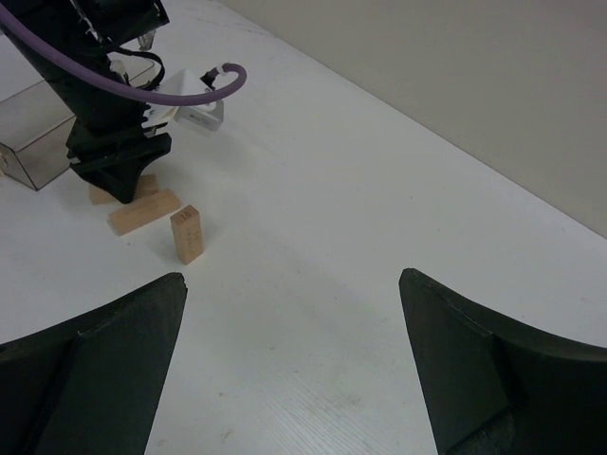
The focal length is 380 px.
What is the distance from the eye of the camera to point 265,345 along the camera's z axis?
37.1cm

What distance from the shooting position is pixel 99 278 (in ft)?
1.259

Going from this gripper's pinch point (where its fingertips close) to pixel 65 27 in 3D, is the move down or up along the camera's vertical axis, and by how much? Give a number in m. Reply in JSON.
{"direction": "up", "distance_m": 0.173}

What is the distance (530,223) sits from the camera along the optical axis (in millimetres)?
534

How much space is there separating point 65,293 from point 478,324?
1.306 ft

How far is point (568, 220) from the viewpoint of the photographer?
0.551 metres

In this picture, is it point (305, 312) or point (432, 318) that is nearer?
point (432, 318)

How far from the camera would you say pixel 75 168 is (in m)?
0.364

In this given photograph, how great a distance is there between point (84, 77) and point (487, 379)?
0.311 meters

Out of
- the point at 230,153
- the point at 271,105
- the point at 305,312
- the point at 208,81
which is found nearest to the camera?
the point at 208,81

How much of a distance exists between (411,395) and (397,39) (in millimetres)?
502

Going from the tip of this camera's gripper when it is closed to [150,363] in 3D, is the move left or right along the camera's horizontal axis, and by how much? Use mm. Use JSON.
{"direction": "left", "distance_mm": 43}

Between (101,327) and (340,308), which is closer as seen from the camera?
(101,327)

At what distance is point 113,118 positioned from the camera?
0.338 m

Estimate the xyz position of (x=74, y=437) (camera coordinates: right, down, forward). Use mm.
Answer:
(-49, 44, 78)

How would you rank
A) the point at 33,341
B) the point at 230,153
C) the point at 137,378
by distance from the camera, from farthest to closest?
the point at 230,153 → the point at 137,378 → the point at 33,341

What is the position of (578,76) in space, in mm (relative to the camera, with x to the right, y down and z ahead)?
(332, -187, 451)

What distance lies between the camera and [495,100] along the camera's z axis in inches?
20.88

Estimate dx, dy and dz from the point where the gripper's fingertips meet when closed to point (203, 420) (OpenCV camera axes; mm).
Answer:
(-83, 146, 174)

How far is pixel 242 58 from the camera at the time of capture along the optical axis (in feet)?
2.168

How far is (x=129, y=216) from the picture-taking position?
41.6 cm

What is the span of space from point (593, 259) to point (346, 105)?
42.9 cm

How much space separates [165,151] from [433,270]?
334 mm

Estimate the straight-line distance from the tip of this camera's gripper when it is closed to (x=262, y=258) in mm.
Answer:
284

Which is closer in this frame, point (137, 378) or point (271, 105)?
point (137, 378)

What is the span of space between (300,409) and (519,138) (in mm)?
477

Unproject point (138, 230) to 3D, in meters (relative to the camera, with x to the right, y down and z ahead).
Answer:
(-0.189, 0.001, 0.424)
